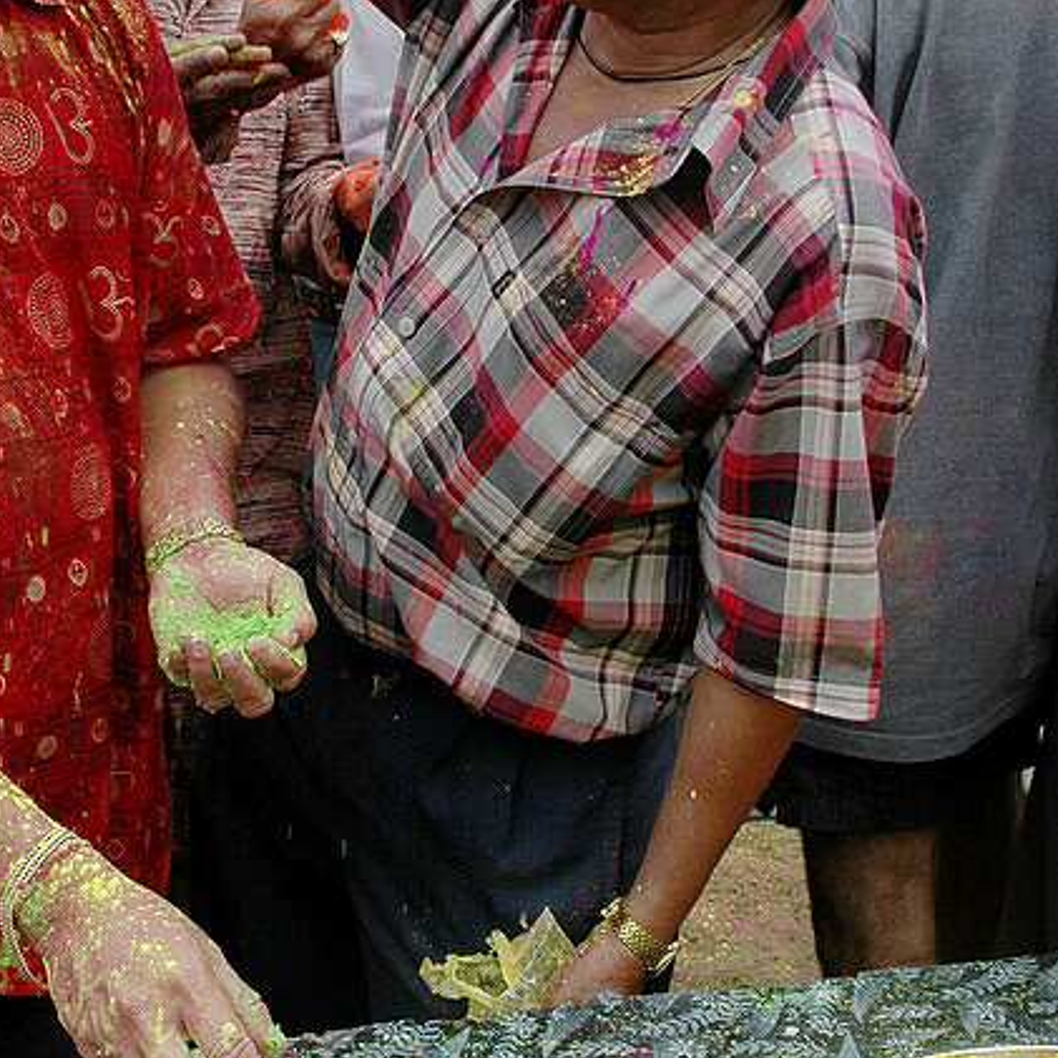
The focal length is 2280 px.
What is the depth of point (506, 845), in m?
1.866
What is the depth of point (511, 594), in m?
1.780
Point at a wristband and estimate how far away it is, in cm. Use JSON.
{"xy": [21, 888], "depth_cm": 128.7}
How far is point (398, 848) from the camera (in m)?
1.953
